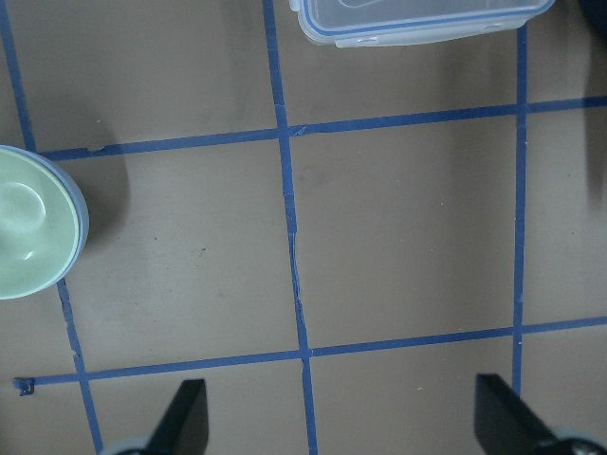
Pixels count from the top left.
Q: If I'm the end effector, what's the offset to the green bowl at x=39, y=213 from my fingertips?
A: Left by 273 millimetres / up by 45 millimetres / forward by 269 millimetres.
